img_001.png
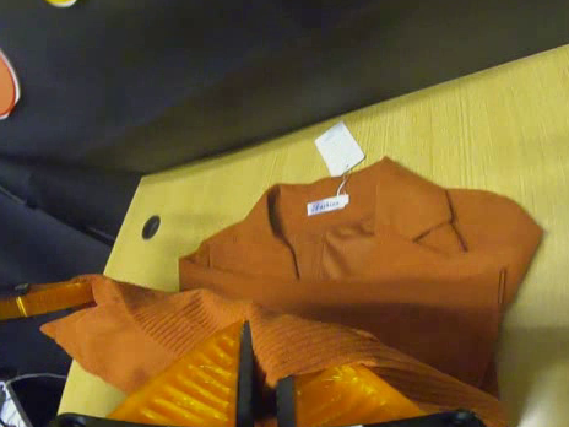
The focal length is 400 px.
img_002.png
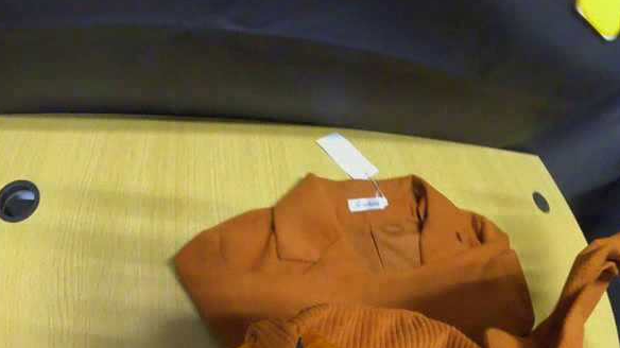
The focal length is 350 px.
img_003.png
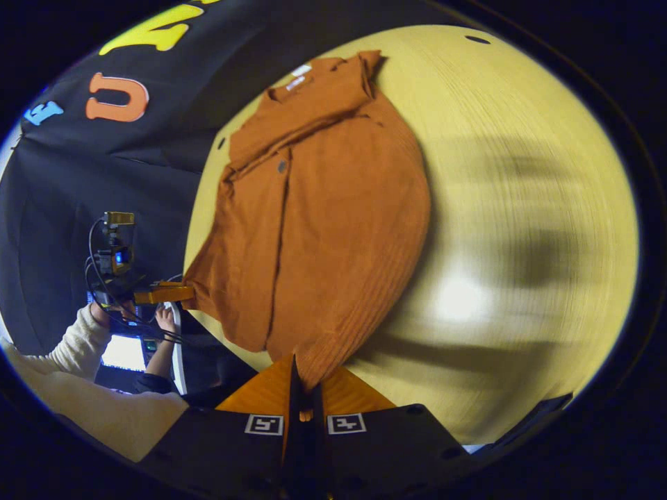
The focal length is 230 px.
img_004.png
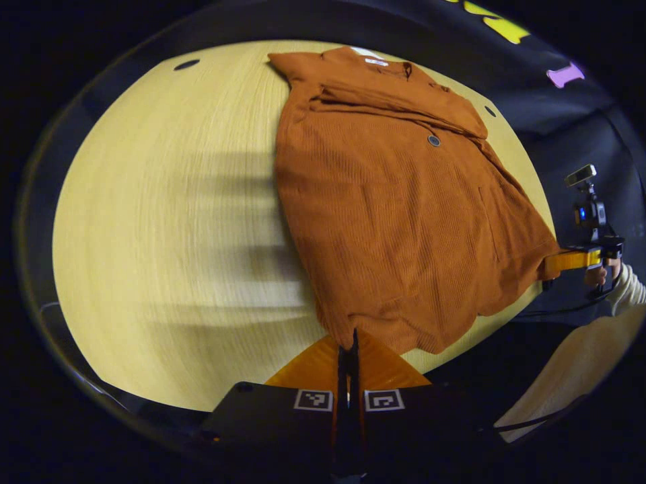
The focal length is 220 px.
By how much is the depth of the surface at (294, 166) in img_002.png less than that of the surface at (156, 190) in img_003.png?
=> 50.6 centimeters.
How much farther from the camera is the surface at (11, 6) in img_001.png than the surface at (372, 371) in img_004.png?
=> 19.5 centimeters.
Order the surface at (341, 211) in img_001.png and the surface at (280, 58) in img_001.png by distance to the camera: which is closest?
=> The surface at (280, 58) in img_001.png.
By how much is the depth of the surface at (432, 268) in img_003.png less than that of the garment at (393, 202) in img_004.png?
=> 5.4 centimeters.
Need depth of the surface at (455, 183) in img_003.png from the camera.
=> ~16.2 centimeters.
